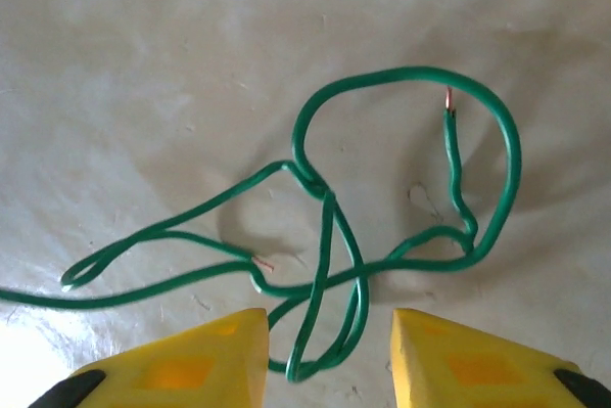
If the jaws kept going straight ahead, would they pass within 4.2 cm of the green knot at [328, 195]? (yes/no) yes
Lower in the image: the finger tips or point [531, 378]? point [531, 378]
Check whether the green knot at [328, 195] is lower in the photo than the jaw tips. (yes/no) no
